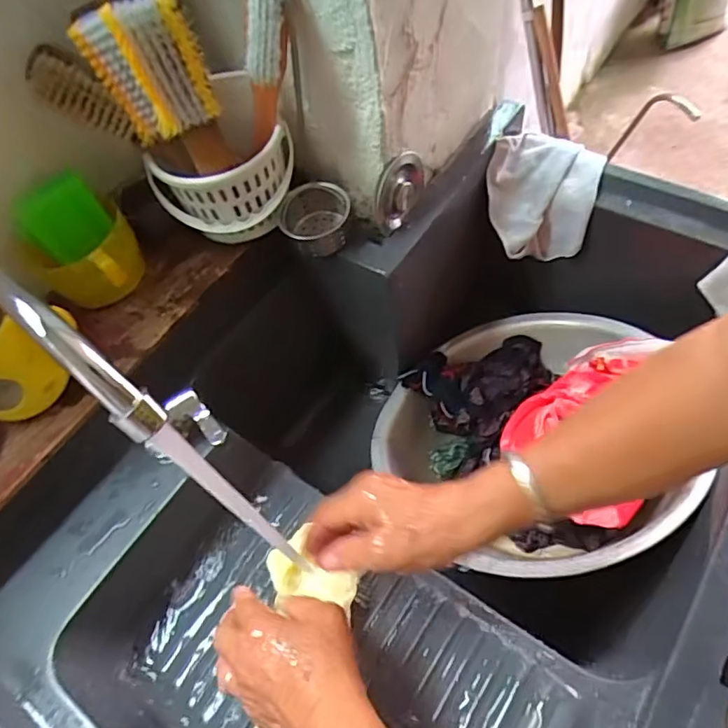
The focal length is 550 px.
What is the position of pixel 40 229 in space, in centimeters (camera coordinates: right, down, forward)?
(-28.7, -12.0, 49.3)

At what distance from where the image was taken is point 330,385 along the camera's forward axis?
2.487 feet

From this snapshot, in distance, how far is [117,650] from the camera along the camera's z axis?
1.701ft

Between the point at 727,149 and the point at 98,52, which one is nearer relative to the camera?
the point at 98,52

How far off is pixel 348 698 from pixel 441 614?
0.517 feet

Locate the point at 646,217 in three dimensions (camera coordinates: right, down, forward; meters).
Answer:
(0.314, -0.163, 0.618)

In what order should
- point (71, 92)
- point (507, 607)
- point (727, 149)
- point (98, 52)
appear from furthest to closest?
1. point (727, 149)
2. point (507, 607)
3. point (71, 92)
4. point (98, 52)

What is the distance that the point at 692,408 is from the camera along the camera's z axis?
0.332m

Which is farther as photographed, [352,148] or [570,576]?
[352,148]

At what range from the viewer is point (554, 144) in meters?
0.656

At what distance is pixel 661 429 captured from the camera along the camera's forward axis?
33.9 cm

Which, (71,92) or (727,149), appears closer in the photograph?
(71,92)

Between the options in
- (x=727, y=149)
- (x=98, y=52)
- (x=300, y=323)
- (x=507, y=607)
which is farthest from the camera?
(x=727, y=149)

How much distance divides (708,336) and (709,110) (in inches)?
67.51

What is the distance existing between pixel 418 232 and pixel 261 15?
243 mm

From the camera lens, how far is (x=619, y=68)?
5.889 feet

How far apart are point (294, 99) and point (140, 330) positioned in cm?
26.0

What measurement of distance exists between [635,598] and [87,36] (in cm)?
61.7

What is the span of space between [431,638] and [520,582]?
9.9 cm

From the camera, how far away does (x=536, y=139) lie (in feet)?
2.164

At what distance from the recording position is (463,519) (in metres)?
0.361

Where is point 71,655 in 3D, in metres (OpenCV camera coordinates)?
(-0.243, 0.242, 0.461)

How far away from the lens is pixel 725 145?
1.615 metres
